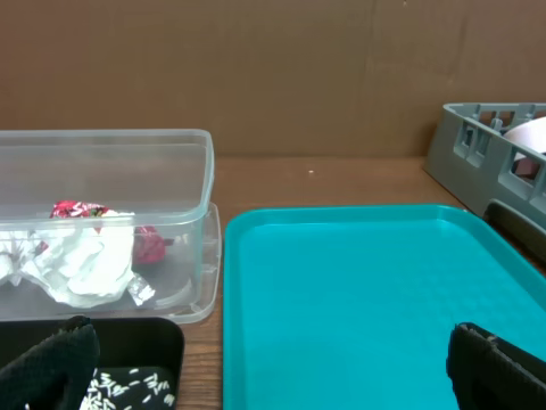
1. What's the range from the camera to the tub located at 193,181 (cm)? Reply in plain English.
43.5 cm.
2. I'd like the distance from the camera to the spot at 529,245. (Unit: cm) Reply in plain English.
Approximately 41.2 cm.
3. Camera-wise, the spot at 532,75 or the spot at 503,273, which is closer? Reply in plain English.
Looks like the spot at 503,273.
